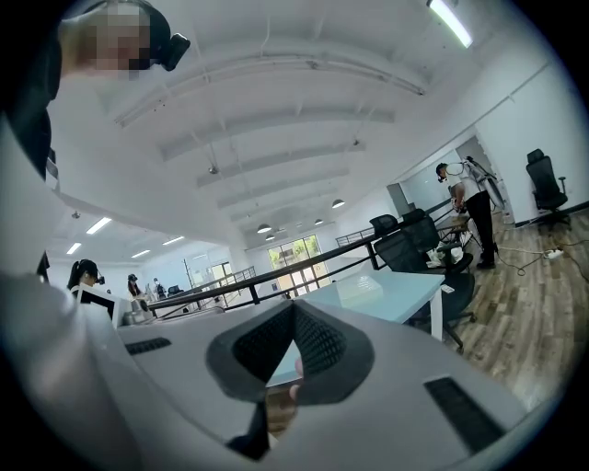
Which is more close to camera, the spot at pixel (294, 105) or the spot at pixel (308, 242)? For the spot at pixel (294, 105) versus the spot at pixel (308, 242), closer to the camera is the spot at pixel (294, 105).
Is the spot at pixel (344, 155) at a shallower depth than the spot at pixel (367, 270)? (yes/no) No.
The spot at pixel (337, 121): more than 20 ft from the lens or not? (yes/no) No.
